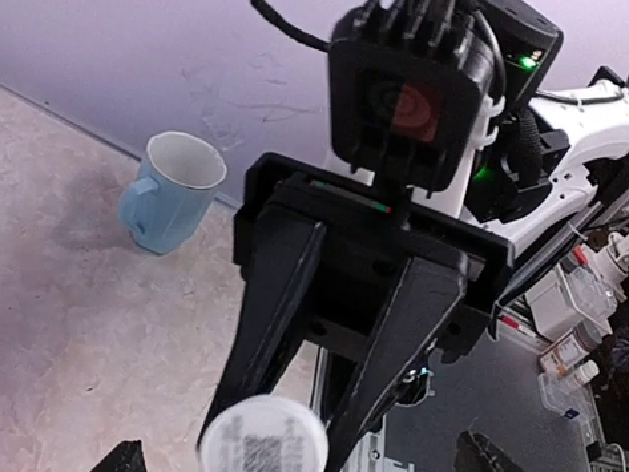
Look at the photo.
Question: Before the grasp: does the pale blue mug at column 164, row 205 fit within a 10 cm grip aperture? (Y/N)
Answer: Y.

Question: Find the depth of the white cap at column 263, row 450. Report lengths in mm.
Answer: 88

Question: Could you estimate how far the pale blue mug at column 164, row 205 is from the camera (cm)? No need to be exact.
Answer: 43

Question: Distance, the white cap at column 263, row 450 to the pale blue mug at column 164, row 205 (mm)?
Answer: 367

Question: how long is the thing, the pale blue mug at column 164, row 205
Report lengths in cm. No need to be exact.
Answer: 13

